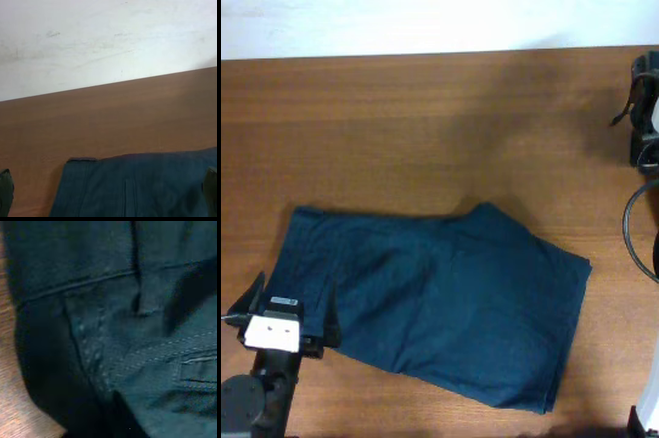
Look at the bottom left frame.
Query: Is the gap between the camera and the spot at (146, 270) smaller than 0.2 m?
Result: Yes
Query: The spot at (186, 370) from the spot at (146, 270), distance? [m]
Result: 0.085 m
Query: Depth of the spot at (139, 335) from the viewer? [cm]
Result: 12.2 cm
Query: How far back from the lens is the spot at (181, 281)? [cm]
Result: 12.5 cm
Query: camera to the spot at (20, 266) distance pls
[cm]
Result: 8.9 cm
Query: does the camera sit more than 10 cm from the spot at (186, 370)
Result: Yes
